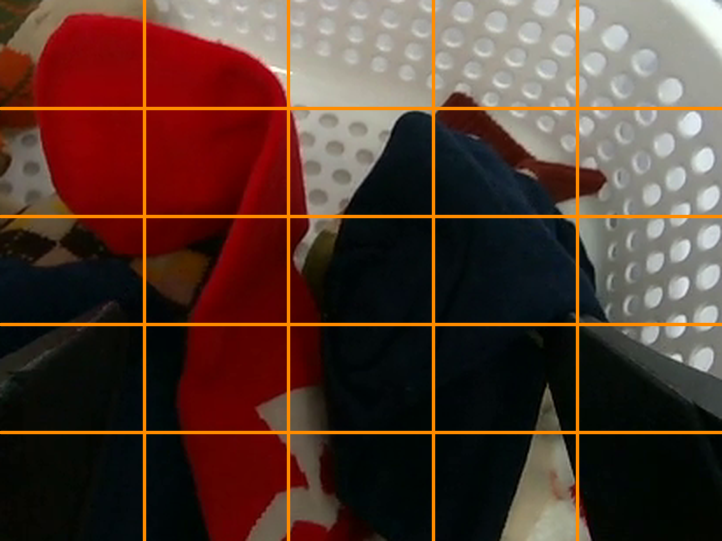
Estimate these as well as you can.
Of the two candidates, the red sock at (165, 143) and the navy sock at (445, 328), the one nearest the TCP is the navy sock.
